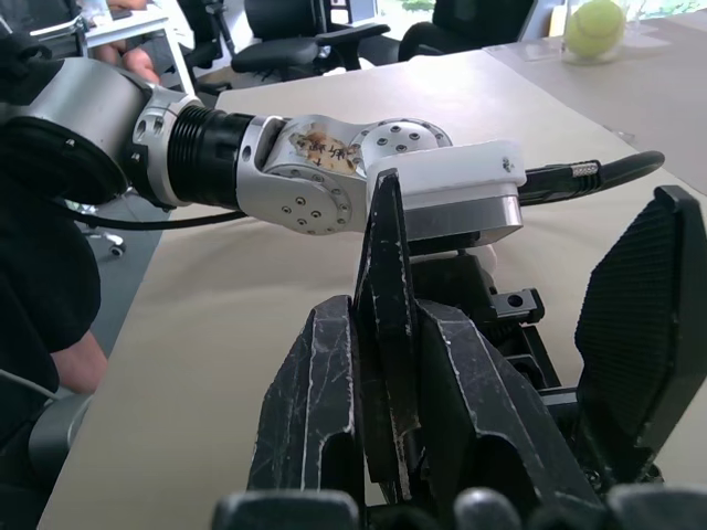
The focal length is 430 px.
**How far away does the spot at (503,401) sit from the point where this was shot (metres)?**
About 0.062 m.

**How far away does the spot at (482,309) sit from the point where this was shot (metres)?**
About 0.156 m.

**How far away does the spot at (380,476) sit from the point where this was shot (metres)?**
About 0.090 m.

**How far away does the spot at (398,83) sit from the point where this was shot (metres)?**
About 0.569 m.

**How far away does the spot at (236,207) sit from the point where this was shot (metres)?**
About 0.265 m.

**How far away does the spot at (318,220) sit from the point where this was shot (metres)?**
About 0.257 m.

